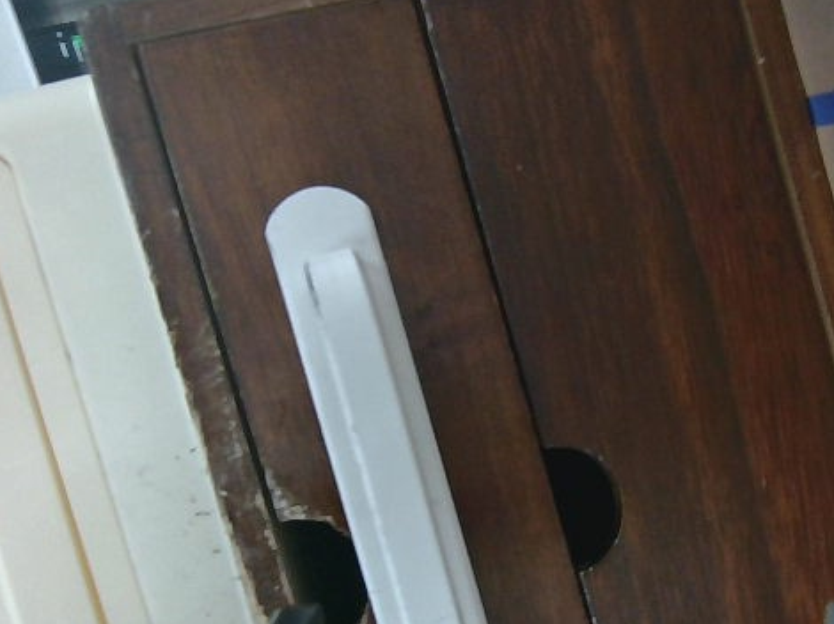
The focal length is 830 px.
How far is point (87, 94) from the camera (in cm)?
22.7
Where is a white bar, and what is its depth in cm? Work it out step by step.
Location: (322, 234)
Opposite edges: (353, 528), (452, 500)
Apparent size = sqrt((452 - 353)**2 + (528 - 500)**2) = 103 px
Physical size ~ 2.6 cm
Distance = focal length * physical size / apparent size = 830 * 2.6 / 103 = 21.0 cm
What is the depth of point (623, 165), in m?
0.25
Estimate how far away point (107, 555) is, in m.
0.23
